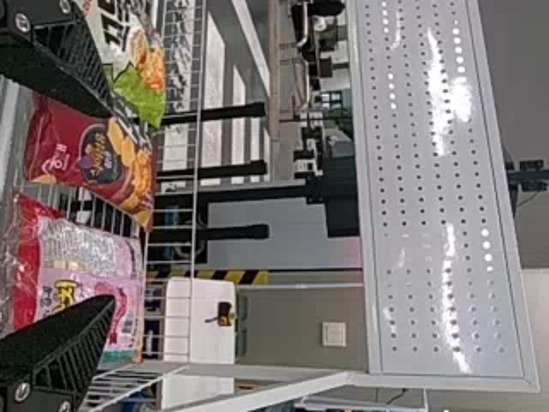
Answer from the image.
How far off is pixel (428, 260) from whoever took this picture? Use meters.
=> ~0.495 meters
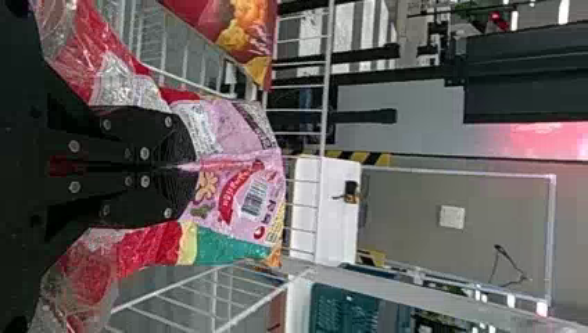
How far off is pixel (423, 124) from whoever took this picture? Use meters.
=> ~1.784 meters
